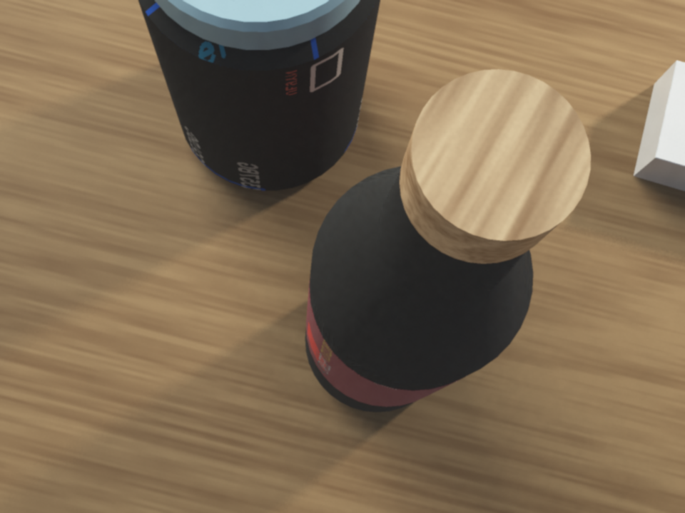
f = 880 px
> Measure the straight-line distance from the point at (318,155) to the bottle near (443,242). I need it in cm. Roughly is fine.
20
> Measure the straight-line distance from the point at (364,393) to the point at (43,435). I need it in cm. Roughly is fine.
14
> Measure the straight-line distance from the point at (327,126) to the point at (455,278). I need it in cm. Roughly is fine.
16
